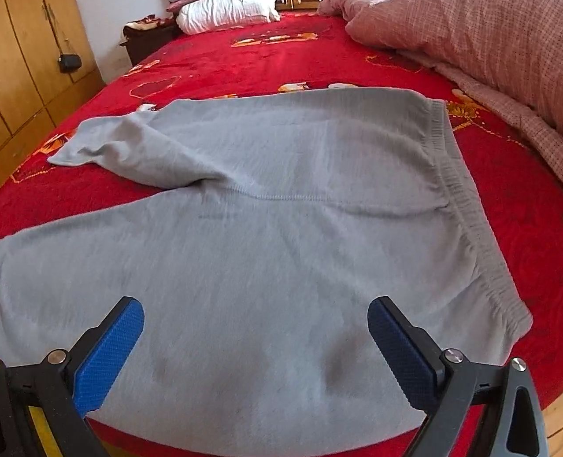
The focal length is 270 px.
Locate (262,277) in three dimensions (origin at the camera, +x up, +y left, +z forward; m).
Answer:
(-0.032, 0.012, 0.175)

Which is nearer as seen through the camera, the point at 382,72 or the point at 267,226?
the point at 267,226

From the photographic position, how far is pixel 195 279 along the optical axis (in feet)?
0.591

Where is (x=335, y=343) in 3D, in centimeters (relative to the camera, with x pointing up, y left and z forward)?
(-6.7, -3.3, 14.7)

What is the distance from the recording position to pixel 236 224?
0.204m

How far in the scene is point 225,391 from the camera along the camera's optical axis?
136mm

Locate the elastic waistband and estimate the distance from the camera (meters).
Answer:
(472, 225), 0.174 meters

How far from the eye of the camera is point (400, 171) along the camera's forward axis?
236 mm

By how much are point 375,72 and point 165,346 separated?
535 millimetres

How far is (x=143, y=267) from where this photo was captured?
0.622 ft

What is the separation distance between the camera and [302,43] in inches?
25.83

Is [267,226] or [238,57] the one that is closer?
[267,226]

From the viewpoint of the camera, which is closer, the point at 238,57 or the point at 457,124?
the point at 457,124

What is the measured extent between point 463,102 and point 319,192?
0.352 m

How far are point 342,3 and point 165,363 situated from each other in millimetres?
1296

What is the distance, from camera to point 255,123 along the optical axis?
1.028 ft

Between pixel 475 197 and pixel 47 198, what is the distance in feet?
1.641

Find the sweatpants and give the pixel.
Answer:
(256, 242)

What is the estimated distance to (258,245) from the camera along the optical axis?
19.1cm
